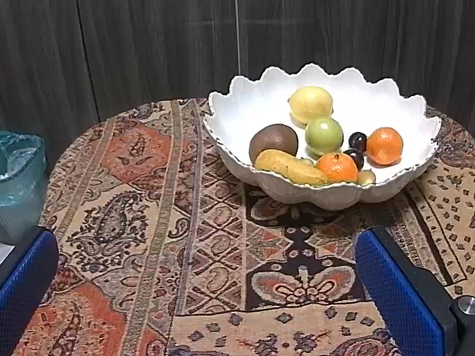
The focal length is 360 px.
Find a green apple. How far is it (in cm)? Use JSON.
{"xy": [323, 133], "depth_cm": 40.6}
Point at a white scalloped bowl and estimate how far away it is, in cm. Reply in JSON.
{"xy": [366, 106], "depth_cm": 47.9}
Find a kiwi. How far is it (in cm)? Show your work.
Pixel: (274, 136)
Edge pixels: (249, 146), (297, 137)
Size in the image = √((297 − 249)² + (146 − 137)²) = 49 px
Real size ≈ 5.5 cm
Distance from the camera = focal length × real size ÷ size in the image = 360 × 5.5 ÷ 49 = 40.4 cm
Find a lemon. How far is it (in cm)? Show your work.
Pixel: (310, 101)
Edge pixels: (290, 112), (330, 95)
Size in the image = √((330 − 290)² + (112 − 95)²) = 43 px
Real size ≈ 6.0 cm
Distance from the camera = focal length × real size ÷ size in the image = 360 × 6.0 ÷ 43 = 50.2 cm
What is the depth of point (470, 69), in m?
0.554
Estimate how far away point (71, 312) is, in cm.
25.5
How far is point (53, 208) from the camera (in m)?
0.377
